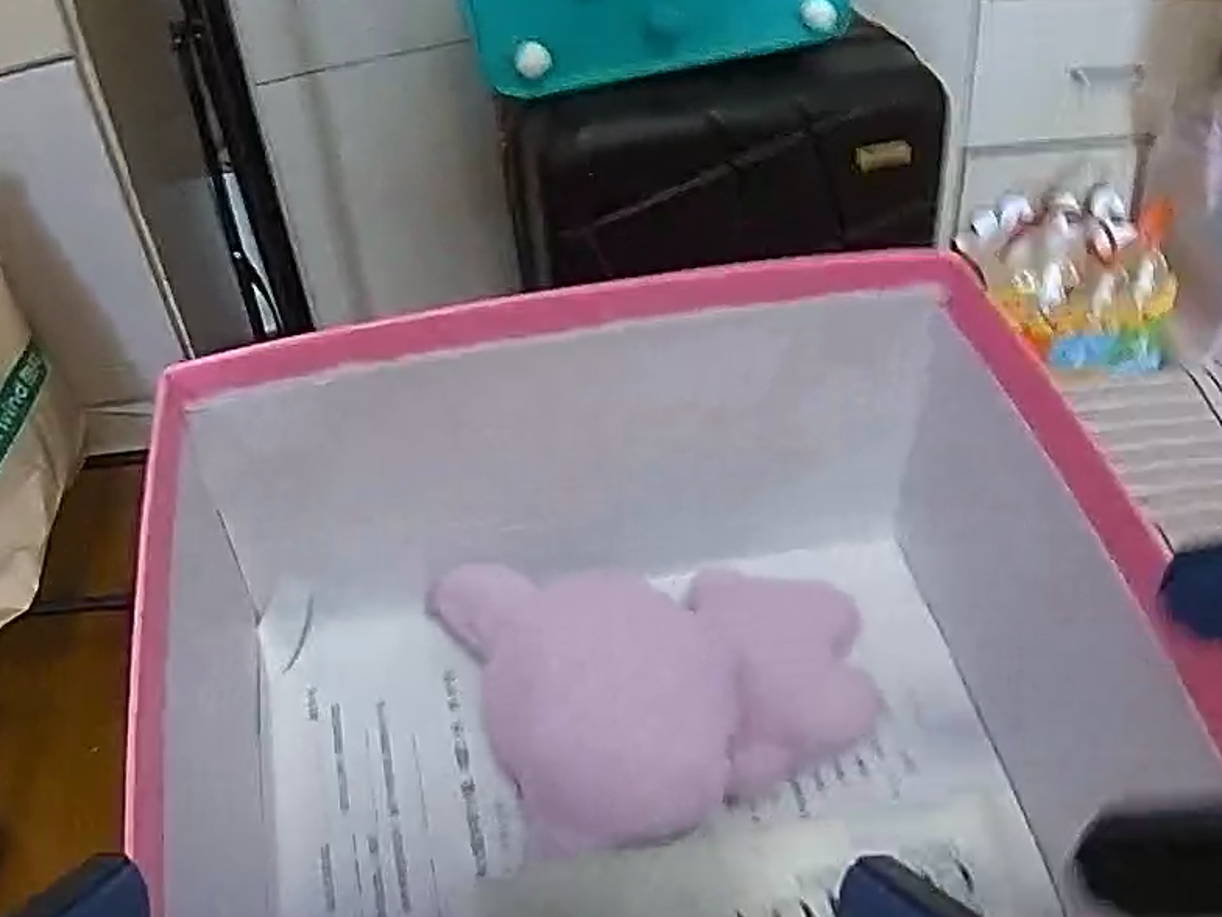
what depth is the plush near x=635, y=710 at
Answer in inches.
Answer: Approximately 11.2 inches.
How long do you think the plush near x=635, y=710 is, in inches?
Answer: Roughly 4.0 inches at its longest.
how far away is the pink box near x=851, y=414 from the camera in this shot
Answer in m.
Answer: Estimated at 0.307 meters.
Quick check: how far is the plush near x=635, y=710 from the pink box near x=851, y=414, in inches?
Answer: The distance is about 4.1 inches.
